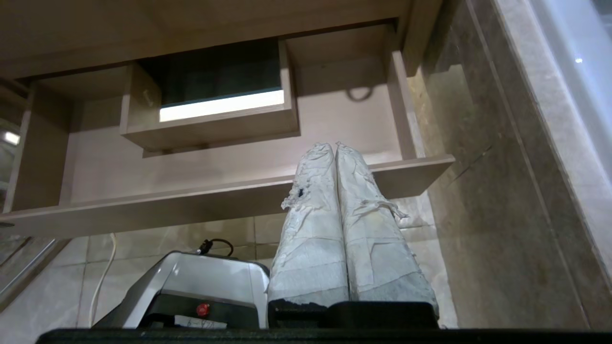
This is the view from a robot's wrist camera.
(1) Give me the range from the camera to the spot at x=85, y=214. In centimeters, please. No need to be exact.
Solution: 63 cm
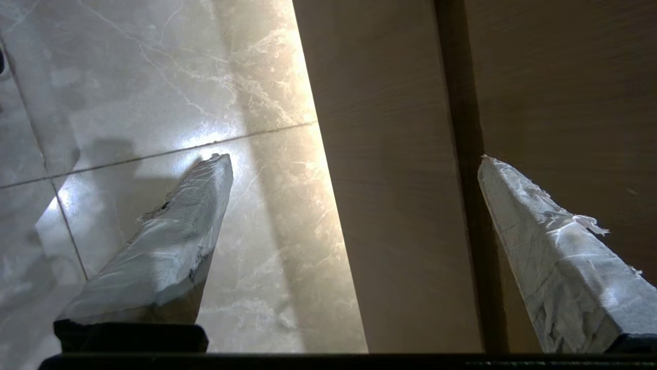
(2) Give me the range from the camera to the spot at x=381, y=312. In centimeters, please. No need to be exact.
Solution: 49 cm
